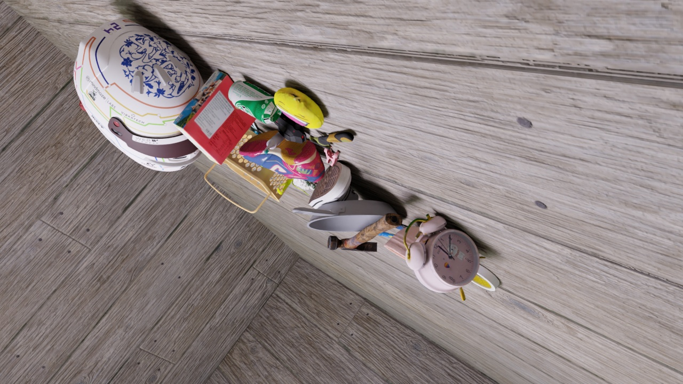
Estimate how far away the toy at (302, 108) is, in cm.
81.3
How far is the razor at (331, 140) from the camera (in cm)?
86.6
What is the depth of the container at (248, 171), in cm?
119.3
